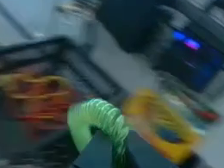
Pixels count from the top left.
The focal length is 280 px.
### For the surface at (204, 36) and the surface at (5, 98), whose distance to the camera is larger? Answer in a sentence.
The surface at (204, 36) lies farther out.

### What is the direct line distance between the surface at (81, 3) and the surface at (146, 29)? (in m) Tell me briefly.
About 0.76 m.

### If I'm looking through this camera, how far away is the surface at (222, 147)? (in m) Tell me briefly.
Roughly 2.15 m.

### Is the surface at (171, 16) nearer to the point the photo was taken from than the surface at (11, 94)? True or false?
False.

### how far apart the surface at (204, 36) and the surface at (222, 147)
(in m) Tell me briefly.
Close to 0.89 m.

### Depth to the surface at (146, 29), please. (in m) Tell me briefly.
Around 2.48 m.

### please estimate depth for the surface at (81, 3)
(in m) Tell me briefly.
Maybe 2.80 m.

